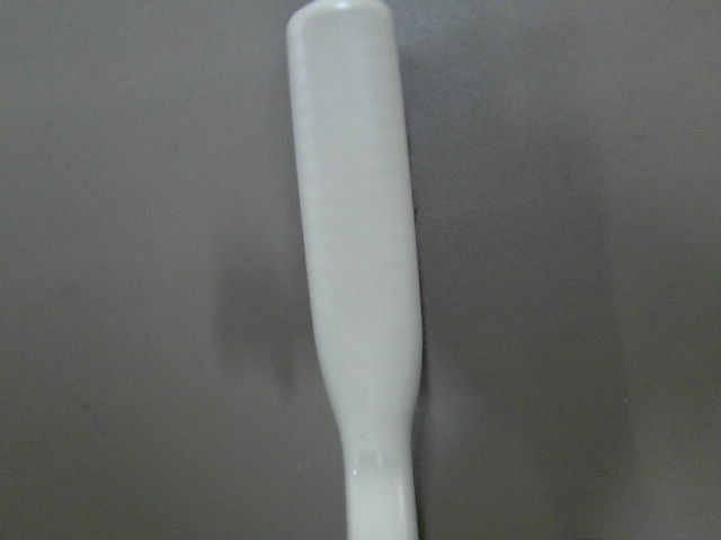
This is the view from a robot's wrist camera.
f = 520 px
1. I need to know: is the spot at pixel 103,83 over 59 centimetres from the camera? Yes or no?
No
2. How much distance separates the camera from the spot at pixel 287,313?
24.3 centimetres
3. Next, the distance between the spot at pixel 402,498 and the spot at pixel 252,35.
21.0 centimetres
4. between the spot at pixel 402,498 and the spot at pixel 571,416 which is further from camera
The spot at pixel 571,416
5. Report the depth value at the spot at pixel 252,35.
24.4 centimetres
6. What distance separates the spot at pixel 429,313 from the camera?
23.4 centimetres
